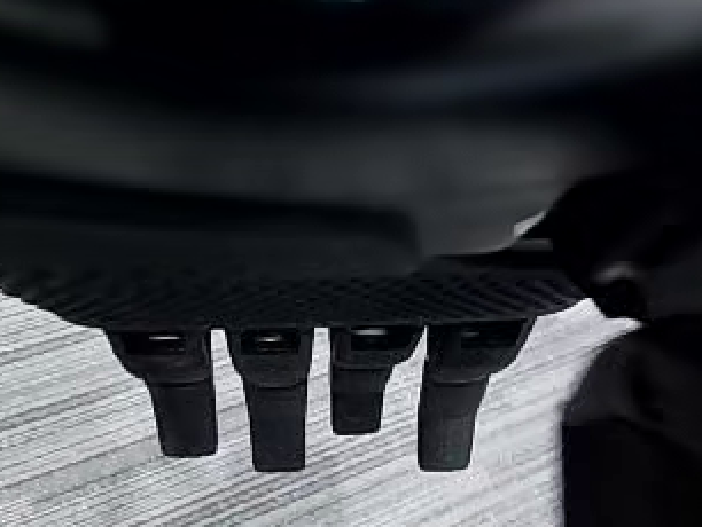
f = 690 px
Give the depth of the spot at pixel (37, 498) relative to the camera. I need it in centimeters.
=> It's 54.2 cm away.
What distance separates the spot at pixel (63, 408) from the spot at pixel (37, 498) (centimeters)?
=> roughly 7.7 cm
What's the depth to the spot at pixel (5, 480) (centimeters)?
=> That's 54.1 cm.
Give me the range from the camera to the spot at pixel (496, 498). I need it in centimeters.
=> 65.6 cm, roughly.
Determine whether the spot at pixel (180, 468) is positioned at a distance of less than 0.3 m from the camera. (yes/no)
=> No.
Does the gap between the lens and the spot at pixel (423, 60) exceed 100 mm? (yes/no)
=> No.
